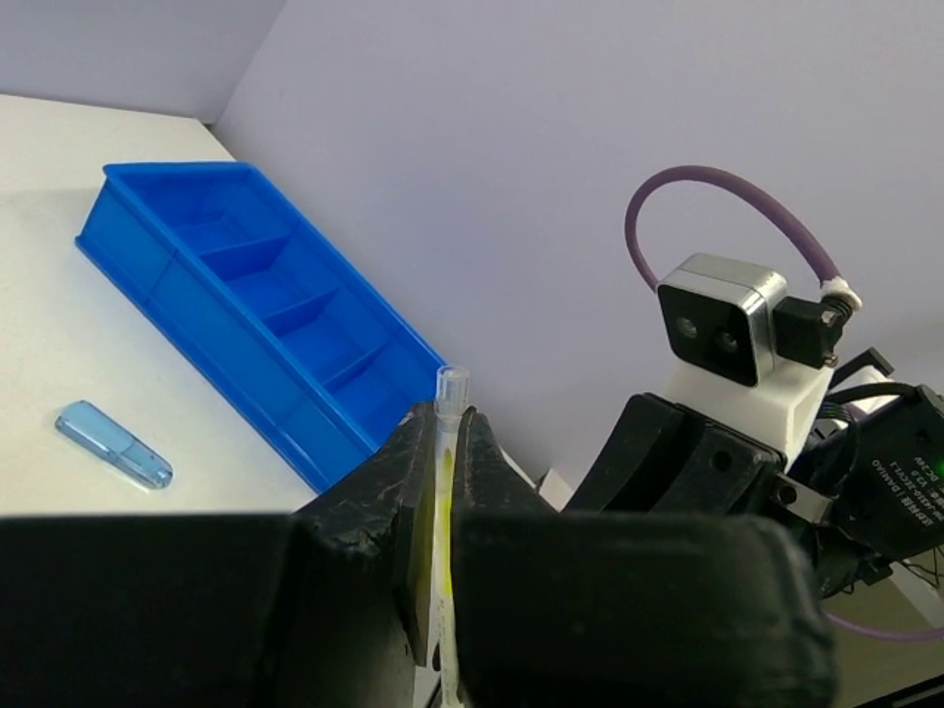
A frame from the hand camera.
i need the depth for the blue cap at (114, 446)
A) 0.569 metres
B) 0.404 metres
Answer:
B
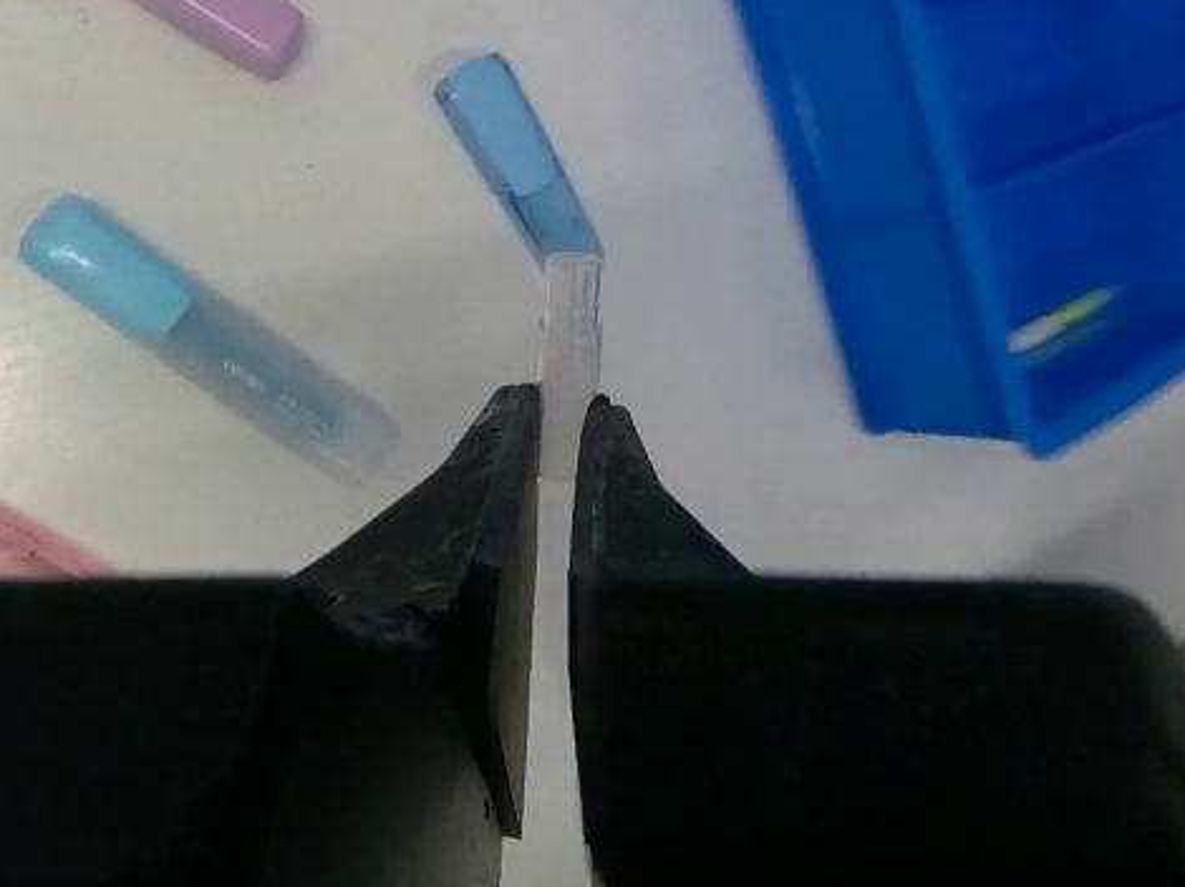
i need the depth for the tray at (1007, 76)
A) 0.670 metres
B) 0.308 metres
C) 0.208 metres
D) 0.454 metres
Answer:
D
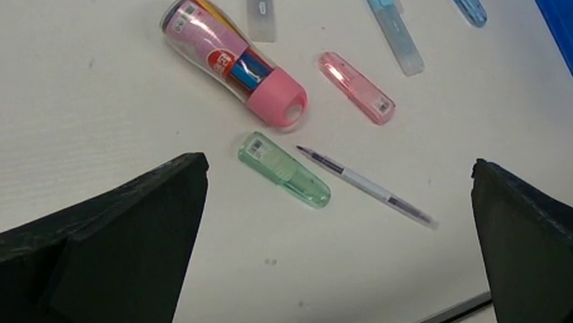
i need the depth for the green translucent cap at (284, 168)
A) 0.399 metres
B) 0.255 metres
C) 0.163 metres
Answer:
A
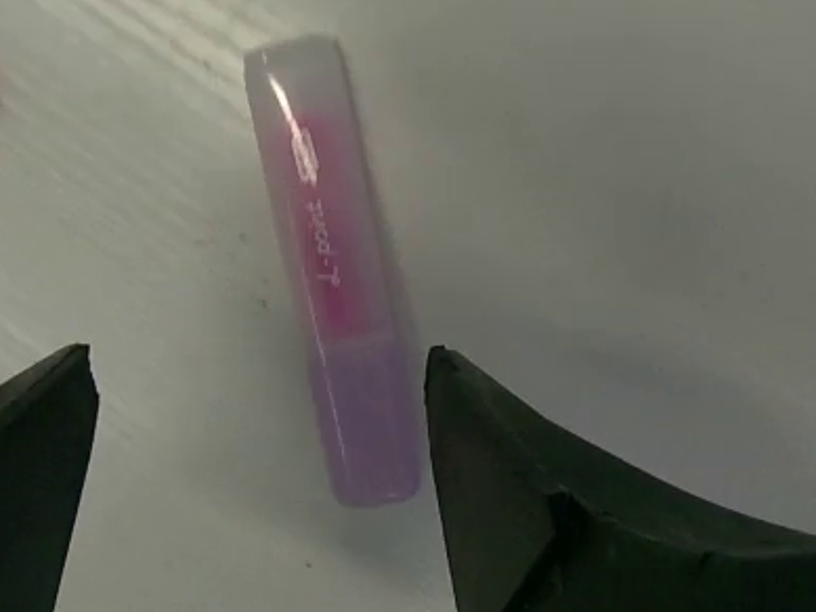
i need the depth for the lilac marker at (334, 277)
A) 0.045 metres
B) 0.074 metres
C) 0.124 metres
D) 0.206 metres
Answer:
D
